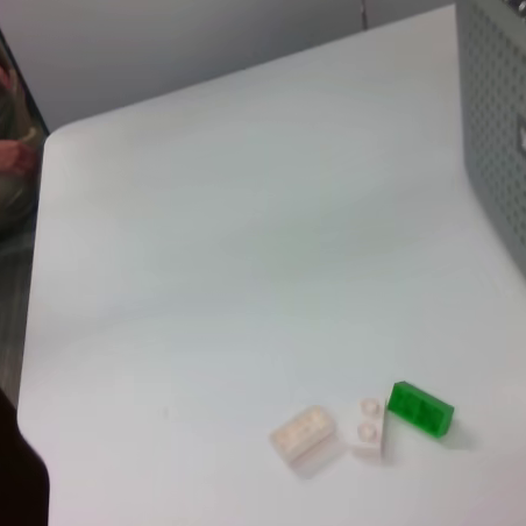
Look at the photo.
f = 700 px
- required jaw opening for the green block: 1.7 centimeters
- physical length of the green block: 3.4 centimeters
